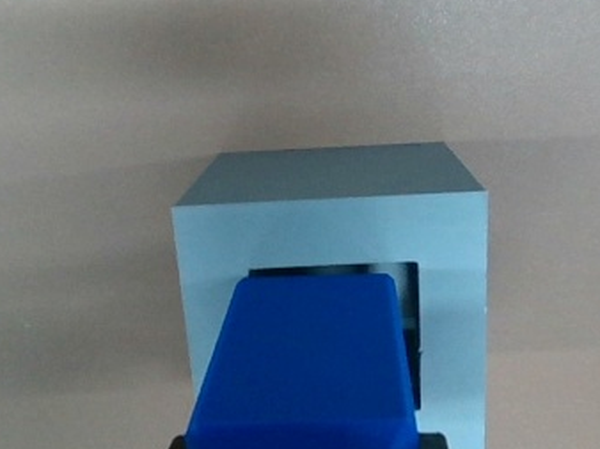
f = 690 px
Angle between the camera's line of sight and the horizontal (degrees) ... 73°
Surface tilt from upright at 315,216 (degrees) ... 87°
